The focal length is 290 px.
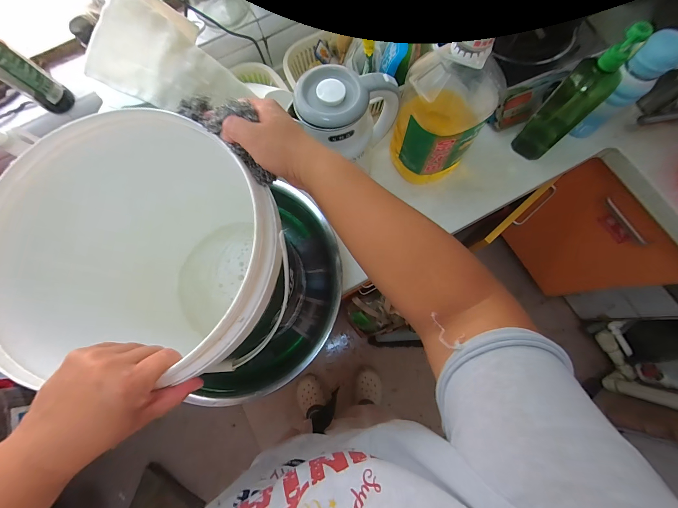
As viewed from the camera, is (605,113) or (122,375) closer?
(122,375)

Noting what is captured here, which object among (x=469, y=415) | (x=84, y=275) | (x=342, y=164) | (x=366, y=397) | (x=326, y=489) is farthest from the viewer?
(x=366, y=397)

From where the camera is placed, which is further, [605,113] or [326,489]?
[605,113]

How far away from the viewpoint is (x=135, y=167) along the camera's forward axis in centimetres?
47.0

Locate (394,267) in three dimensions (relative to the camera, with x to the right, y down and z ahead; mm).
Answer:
(53, 13, 276)

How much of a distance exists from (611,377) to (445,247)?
129.3cm

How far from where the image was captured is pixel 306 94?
1.609ft

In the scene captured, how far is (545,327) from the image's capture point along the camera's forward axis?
1.191 m

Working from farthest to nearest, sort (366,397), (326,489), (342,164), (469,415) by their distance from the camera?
1. (366,397)
2. (342,164)
3. (326,489)
4. (469,415)

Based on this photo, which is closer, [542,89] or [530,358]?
[530,358]

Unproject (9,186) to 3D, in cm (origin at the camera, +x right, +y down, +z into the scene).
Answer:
(-36.3, -7.5, 31.6)

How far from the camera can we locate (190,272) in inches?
24.69

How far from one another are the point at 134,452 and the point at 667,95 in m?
2.158

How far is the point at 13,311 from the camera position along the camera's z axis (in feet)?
1.145

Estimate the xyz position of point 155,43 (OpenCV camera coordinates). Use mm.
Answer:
(-298, -343, 466)

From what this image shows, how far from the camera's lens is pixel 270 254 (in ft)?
0.981

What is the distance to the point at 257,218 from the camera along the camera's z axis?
0.283 m

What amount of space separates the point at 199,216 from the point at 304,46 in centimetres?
50.7

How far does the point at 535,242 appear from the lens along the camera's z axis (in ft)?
4.011

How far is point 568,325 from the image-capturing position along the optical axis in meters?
1.149

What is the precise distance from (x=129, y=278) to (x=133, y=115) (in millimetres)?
275

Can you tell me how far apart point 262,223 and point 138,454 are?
155.2 centimetres

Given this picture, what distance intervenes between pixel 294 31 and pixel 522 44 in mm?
569
